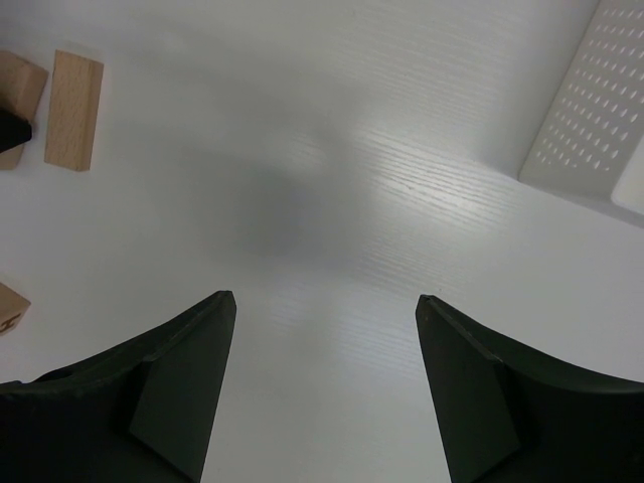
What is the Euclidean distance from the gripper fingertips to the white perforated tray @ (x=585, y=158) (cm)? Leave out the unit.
16.8
